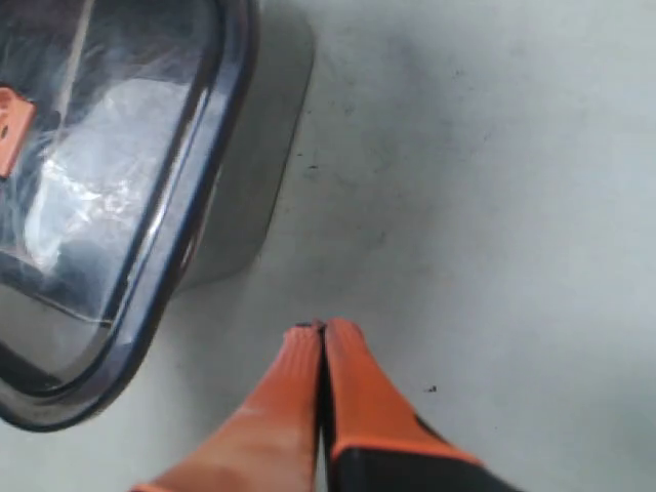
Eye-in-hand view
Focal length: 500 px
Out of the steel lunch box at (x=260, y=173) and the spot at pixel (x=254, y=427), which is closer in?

It looks like the spot at pixel (x=254, y=427) is nearer.

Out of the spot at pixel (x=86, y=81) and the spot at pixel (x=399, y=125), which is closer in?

It looks like the spot at pixel (x=86, y=81) is nearer.

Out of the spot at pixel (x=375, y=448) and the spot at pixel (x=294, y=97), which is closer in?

It looks like the spot at pixel (x=375, y=448) is nearer.

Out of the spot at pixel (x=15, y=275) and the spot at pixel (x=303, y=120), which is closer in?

It looks like the spot at pixel (x=15, y=275) is nearer.

